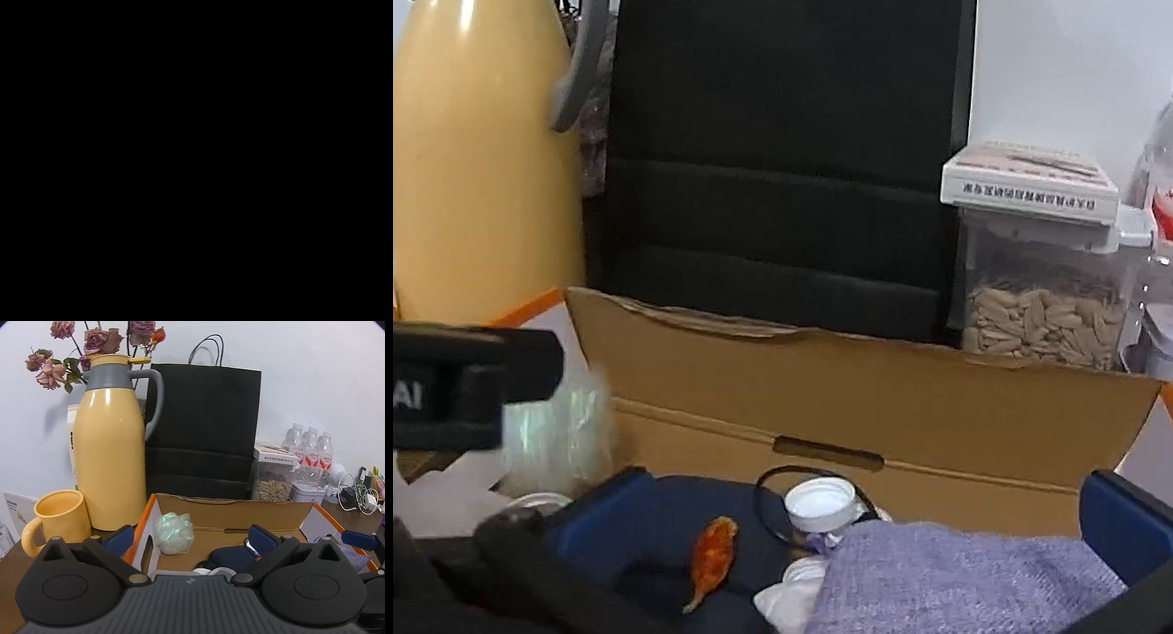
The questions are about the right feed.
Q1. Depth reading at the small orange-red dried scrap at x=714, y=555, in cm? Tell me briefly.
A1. 21.3cm.

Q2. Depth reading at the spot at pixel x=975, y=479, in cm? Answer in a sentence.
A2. The spot at pixel x=975, y=479 sits about 30.8cm away.

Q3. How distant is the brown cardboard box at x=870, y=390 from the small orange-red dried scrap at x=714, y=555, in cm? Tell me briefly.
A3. Roughly 13.0cm.

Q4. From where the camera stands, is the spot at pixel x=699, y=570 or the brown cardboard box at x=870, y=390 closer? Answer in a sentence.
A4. The spot at pixel x=699, y=570 is the nearer one.

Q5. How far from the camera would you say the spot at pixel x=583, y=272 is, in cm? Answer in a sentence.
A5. I'd estimate 42.4cm.

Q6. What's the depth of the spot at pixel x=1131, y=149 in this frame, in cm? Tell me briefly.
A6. About 43.0cm.

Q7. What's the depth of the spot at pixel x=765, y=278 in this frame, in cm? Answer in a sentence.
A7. I'd say 44.3cm.

